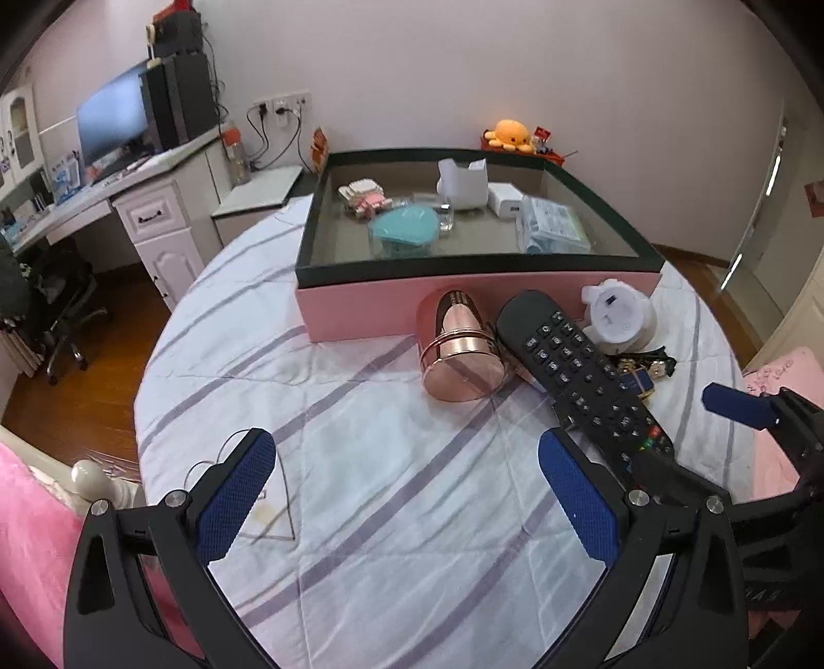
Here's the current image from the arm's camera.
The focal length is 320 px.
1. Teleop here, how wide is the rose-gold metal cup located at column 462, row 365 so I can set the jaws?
1.6in
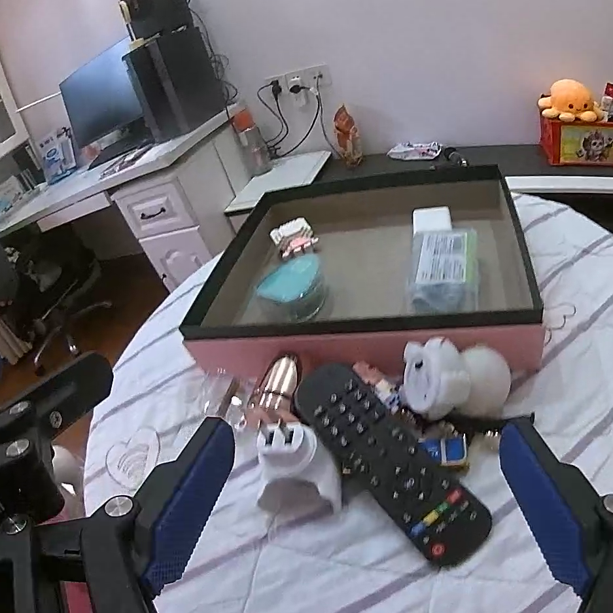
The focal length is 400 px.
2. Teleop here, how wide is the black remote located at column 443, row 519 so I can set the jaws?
1.6in
